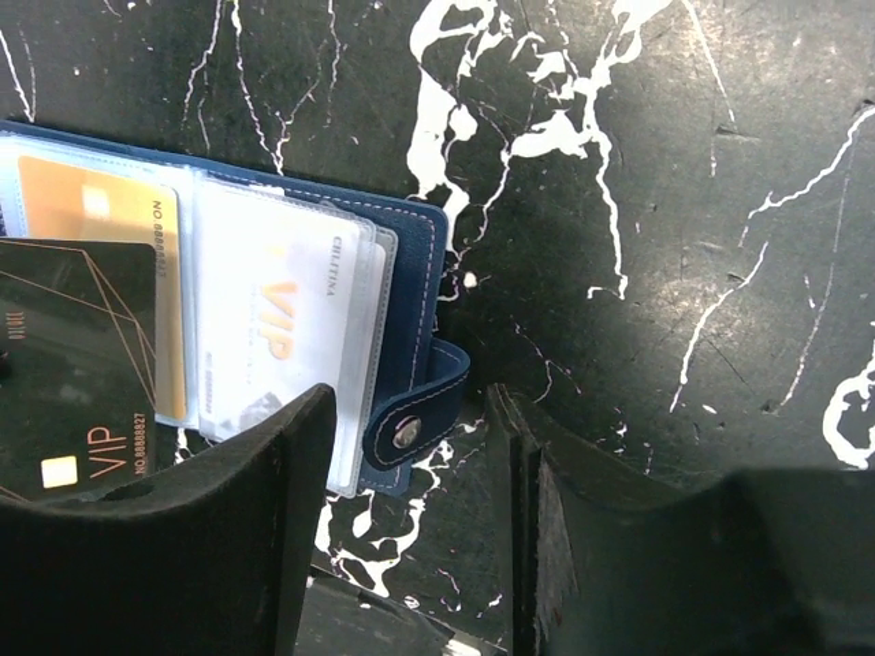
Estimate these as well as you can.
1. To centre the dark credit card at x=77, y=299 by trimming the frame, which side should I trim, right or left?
Right.
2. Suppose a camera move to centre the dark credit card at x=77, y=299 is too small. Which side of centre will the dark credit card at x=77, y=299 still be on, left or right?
Left.
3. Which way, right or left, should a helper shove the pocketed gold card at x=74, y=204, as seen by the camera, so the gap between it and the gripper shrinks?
Right.
